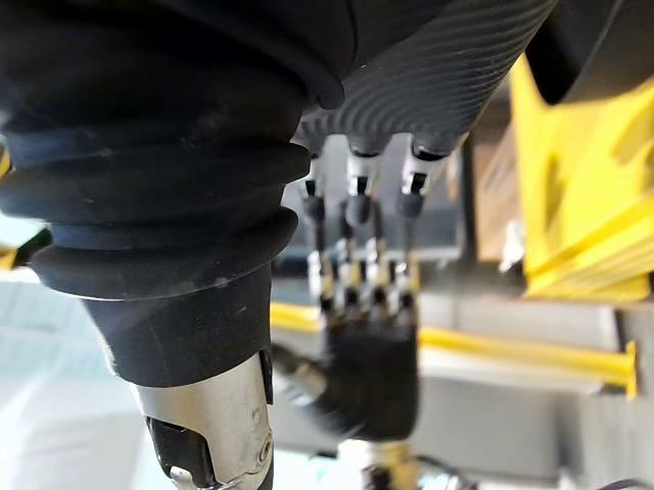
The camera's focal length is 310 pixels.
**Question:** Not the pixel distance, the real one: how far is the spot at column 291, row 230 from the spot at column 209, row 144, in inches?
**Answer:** Somewhere around 1.1 inches.

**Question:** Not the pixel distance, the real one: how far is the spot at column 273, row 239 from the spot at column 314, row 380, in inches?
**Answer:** Somewhere around 6.7 inches.

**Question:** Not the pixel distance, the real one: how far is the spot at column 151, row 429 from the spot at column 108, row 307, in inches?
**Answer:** Somewhere around 1.5 inches.

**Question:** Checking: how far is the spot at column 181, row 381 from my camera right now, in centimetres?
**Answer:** About 7.2 centimetres.

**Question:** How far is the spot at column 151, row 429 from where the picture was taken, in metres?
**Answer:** Its depth is about 0.080 metres.

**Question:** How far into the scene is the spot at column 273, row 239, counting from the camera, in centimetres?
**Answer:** Depth: 6.4 centimetres.

